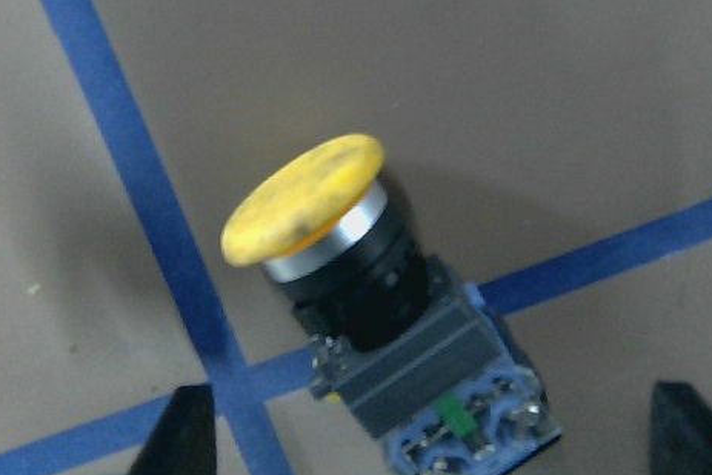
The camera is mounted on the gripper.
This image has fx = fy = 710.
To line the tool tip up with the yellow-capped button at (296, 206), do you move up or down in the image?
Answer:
Up
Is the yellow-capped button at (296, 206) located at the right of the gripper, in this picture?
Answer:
Nope
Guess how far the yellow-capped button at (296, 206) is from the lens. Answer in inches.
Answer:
5.2 in
